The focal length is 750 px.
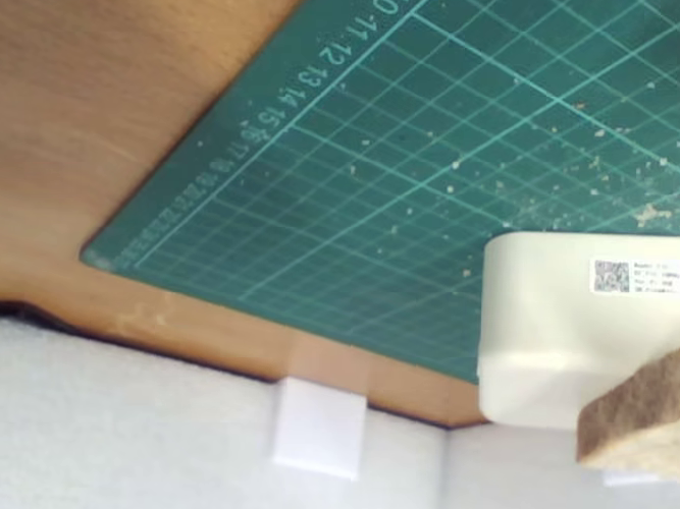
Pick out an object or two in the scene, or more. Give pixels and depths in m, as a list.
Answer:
- block [579,328]: 0.292 m

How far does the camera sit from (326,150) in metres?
0.279

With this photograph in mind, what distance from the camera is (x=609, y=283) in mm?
297

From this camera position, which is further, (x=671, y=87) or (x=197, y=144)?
(x=197, y=144)

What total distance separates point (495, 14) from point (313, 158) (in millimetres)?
98

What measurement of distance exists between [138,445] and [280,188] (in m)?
0.284

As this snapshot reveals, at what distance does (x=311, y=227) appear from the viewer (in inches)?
13.22

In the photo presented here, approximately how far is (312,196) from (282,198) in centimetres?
1.3

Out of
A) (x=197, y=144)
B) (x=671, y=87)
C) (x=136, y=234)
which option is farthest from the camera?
(x=136, y=234)

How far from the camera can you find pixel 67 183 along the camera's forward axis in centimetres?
33.8

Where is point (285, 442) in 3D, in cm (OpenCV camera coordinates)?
(-4.0, 14.0, 56.8)

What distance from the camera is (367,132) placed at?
266 millimetres

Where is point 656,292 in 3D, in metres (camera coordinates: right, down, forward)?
(0.124, 0.015, 0.293)

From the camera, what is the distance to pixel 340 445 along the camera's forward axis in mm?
589

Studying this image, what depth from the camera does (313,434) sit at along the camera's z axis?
0.582m

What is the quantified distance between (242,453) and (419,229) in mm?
298

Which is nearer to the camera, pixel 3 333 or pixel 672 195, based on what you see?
pixel 672 195

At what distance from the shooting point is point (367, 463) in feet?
1.994
